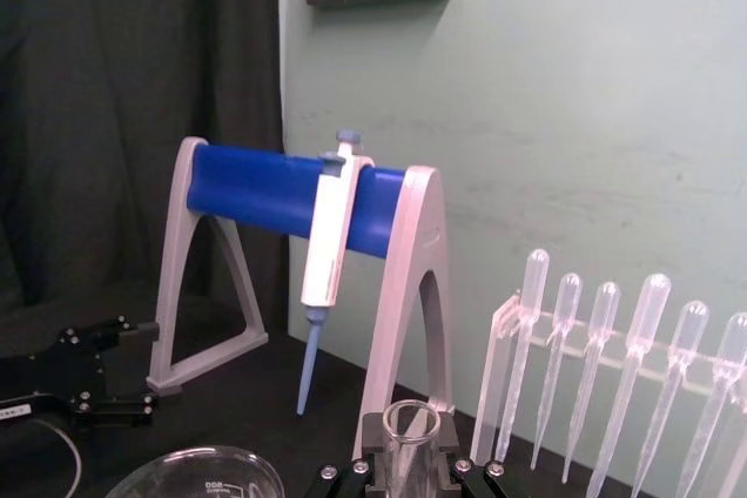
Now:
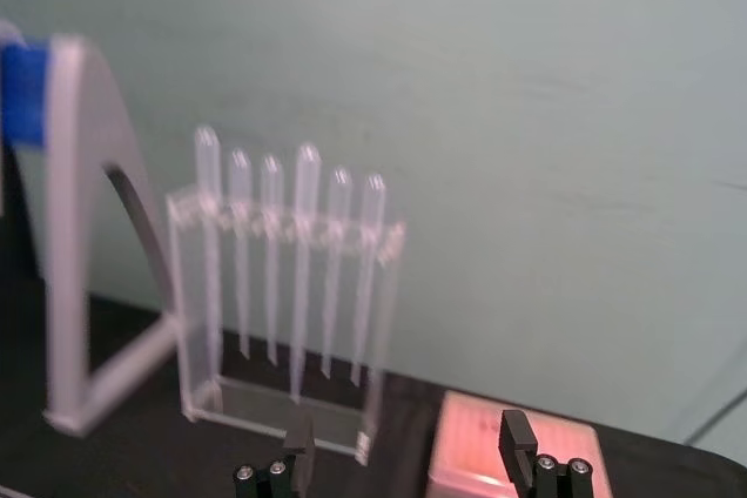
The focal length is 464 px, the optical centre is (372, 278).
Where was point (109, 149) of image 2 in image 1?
[430, 258]
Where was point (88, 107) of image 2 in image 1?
[424, 223]
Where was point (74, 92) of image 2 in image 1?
[417, 211]
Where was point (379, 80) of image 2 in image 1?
[650, 168]
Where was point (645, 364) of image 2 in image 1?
out of view
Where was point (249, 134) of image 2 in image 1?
[495, 219]
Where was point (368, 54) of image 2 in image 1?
[639, 143]
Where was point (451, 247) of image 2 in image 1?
hidden
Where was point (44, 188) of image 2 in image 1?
[303, 257]
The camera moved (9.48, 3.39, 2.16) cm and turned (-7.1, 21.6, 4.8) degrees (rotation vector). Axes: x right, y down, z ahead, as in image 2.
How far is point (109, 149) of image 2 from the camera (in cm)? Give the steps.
Match in image 1: (430, 258)
Lens distortion: small
Without the rotation = (430, 258) rotated by (7.1, -21.6, -4.8) degrees = (247, 200)
Parallax in x = 247 - 109 = 138 px
Pixels from centre = 247 - 372 = -125 px
Depth = (focal length × move right - pixels from centre × move ahead) / parallax = (464 × 9.48 - (-125) × 2.16) / 138 = (4398.72 - (-270)) / 138 = 4668.72 / 138 = 33.8 cm
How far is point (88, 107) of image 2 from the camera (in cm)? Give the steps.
Match in image 1: (424, 223)
Lens distortion: small
Without the rotation = (424, 223) rotated by (7.1, -21.6, -4.8) degrees = (237, 163)
Parallax in x = 237 - 88 = 149 px
Pixels from centre = 237 - 372 = -135 px
Depth = (focal length × move right - pixels from centre × move ahead) / parallax = (464 × 9.48 - (-135) × 2.16) / 149 = (4398.72 - (-291.6)) / 149 = 4690.32 / 149 = 31.5 cm
